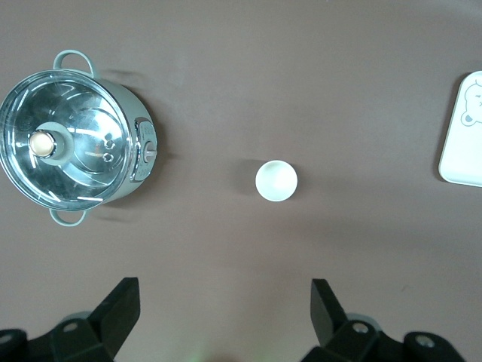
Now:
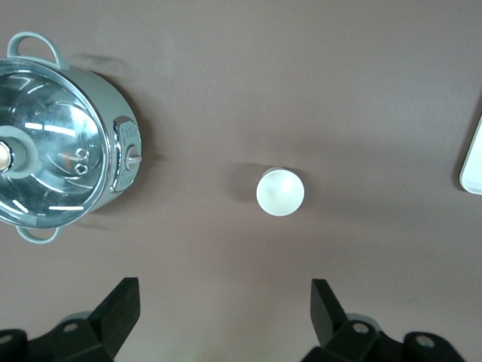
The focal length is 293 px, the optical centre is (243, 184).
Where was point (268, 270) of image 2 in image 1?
[269, 258]
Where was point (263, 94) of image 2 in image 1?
[260, 99]
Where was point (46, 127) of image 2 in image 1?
[77, 130]
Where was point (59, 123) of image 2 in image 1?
[88, 126]
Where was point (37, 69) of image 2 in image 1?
[75, 78]
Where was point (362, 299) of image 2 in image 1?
[358, 286]
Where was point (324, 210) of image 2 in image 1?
[318, 201]
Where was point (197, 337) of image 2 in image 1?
[204, 326]
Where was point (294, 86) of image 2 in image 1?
[287, 92]
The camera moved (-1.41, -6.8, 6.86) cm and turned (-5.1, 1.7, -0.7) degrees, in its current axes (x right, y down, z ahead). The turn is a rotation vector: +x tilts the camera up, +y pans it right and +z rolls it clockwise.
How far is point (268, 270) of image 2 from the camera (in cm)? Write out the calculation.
Match in image 1: (269, 258)
Lens distortion: small
Without the rotation = (269, 258) rotated by (5.1, -1.7, 0.7) degrees = (259, 231)
Parallax in y = 231 - 270 = -39 px
Pixels from centre = 231 - 184 = 47 px
Depth = (focal length × move down - pixels from centre × move ahead) / parallax = (293 × (-6.8) - 47 × 6.86) / (-39) = (-1992.4 - 322.42) / (-39) = -2314.82 / (-39) = 59.4 cm
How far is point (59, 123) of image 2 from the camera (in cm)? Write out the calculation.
Match in image 1: (88, 126)
Lens distortion: small
Without the rotation = (88, 126) rotated by (5.1, -1.7, 0.7) degrees = (74, 95)
Parallax in y = 95 - 123 = -28 px
Pixels from centre = 95 - 184 = -89 px
Depth = (focal length × move down - pixels from centre × move ahead) / parallax = (293 × (-6.8) - (-89) × 6.86) / (-28) = (-1992.4 - (-610.54)) / (-28) = -1381.86 / (-28) = 49.4 cm
